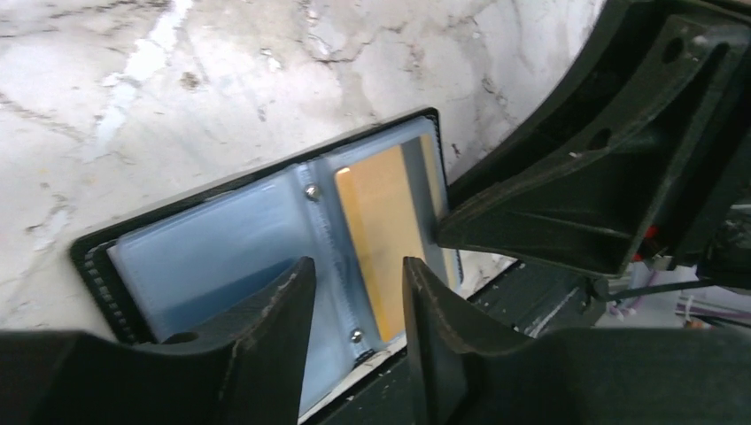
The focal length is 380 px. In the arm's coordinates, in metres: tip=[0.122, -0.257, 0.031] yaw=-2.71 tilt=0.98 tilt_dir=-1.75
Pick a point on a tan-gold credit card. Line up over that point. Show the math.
Tan-gold credit card: at (387, 185)
Where the gripper would land: (333, 257)
Offset right in the image ≈ 0.024 m
Offset up in the image ≈ 0.030 m
Image right, in the arm's axes = (cos(yaw), sin(yaw)) = (cos(-2.71), sin(-2.71)) = (-0.908, -0.418)
Image up, in the arm's axes = (-sin(yaw), cos(yaw)) = (0.418, -0.908)
Move = offset right × image right + offset up × image up = 0.024 × (-0.908, -0.418) + 0.030 × (0.418, -0.908) = (-0.009, -0.037) m
Goal = tip + move = (0.122, -0.257) + (-0.009, -0.037) = (0.113, -0.294) m
Distance to move = √((-0.009)² + (-0.037)²) = 0.038 m
Lined up before moving (within 0.02 m)? 0.038 ≥ 0.02, so no
